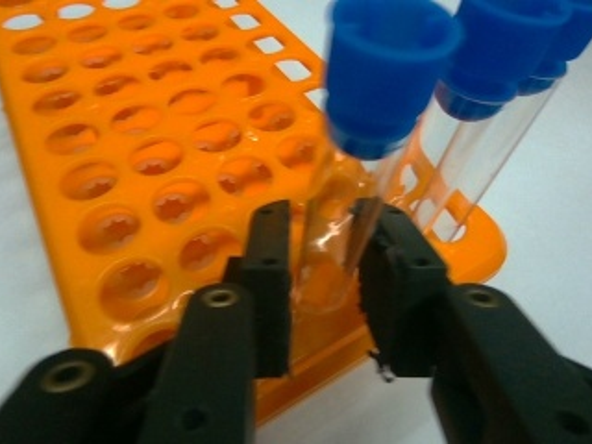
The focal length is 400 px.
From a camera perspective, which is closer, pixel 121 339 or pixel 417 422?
pixel 121 339

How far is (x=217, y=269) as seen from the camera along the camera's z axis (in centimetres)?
11.5

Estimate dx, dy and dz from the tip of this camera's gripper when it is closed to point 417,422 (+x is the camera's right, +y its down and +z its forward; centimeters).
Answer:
(3.4, 6.0, 2.3)

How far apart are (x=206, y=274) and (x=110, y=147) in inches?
2.43

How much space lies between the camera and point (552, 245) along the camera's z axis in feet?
0.601

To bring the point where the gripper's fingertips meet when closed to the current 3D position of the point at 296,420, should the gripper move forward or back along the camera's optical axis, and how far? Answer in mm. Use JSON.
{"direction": "forward", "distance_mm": 20}

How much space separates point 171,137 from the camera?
0.143 metres

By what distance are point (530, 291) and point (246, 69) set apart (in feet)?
0.496

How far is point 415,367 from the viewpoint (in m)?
0.076

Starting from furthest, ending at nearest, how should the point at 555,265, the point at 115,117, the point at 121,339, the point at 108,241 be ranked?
the point at 555,265, the point at 115,117, the point at 108,241, the point at 121,339

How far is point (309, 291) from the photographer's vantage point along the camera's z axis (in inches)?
3.47

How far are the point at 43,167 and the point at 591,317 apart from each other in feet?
0.699

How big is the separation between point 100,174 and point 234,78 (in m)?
0.069

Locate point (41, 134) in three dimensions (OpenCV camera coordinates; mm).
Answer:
(-90, -31, 139)

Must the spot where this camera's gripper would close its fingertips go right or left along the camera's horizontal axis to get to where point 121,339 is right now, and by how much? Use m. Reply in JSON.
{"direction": "left", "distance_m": 0.049}

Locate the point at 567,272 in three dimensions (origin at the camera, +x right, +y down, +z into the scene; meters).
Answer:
(0.118, 0.022, 0.175)

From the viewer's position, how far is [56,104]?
0.153 meters

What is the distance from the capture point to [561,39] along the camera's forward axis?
0.240 ft

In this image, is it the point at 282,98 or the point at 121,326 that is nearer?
the point at 121,326

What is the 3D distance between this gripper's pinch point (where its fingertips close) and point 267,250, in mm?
35

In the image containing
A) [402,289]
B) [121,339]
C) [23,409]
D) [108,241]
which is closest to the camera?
[23,409]

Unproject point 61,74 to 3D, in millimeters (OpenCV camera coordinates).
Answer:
(-97, -61, 164)

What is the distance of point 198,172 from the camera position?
5.25 inches

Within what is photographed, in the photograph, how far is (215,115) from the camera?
0.151 metres

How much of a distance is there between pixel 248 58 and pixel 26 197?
121 millimetres

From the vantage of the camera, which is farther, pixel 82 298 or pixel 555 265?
pixel 555 265

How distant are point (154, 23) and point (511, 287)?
0.656 feet
